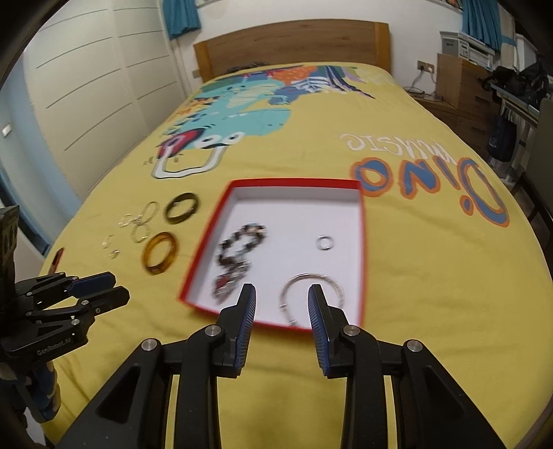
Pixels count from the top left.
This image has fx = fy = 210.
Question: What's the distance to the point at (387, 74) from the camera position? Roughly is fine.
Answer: approximately 947 millimeters

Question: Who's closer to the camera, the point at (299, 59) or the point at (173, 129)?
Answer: the point at (173, 129)

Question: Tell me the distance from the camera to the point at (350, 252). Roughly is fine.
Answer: approximately 257 millimeters

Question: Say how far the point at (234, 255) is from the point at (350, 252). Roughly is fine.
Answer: approximately 153 millimeters

